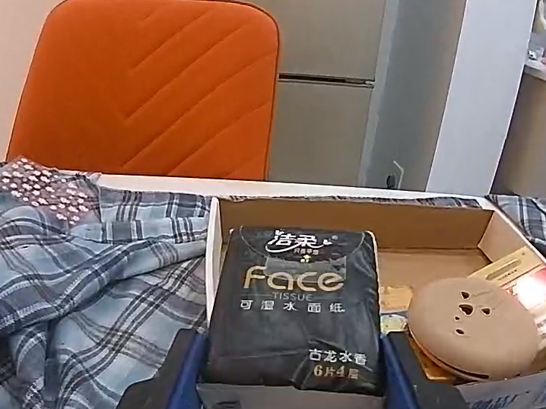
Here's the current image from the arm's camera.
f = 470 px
camera range to the cardboard box near (426, 243): 385 millimetres
Euclidean the cardboard box near (426, 243)–the black tissue pack near (295, 309): 285 millimetres
the black tissue pack near (295, 309) aperture needed: 45 millimetres
depth of the black tissue pack near (295, 309): 124 millimetres
